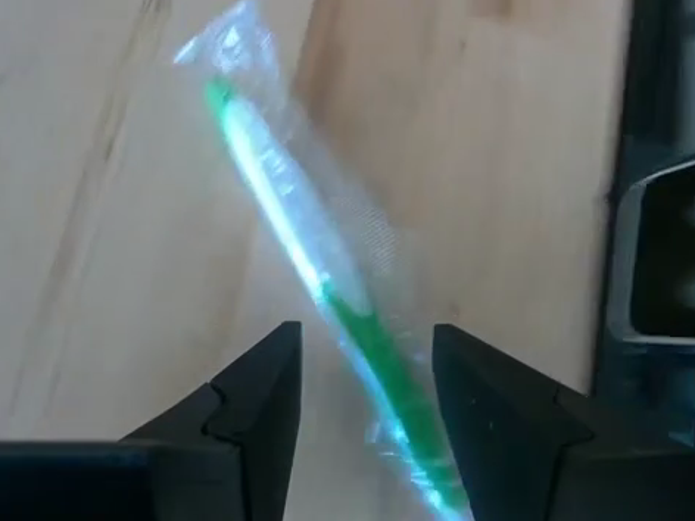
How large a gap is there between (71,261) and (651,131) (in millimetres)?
163

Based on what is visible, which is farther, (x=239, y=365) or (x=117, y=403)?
(x=117, y=403)

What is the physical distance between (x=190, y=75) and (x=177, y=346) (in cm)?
6.9

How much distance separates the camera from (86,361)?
0.106 metres

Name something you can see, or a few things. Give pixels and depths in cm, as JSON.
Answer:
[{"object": "wrapped green toothbrush", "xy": [315, 283], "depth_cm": 10.9}]

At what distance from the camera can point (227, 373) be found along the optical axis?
2.99 inches

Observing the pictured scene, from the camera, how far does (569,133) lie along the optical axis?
0.141 metres

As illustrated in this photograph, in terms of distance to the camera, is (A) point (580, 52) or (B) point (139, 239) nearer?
(B) point (139, 239)

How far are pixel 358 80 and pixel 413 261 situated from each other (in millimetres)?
51

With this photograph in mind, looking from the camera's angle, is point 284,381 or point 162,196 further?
point 162,196

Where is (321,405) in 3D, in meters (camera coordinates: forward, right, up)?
(0.115, -0.006, -0.035)

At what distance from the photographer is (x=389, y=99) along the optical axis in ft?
0.430

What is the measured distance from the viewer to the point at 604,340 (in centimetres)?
12.5

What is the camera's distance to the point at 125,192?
113 mm

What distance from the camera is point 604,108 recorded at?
5.69 inches

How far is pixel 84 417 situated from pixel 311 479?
2.13 inches

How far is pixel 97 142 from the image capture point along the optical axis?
0.114 meters

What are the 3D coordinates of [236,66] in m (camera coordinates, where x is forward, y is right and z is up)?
(0.123, -0.029, 0.051)
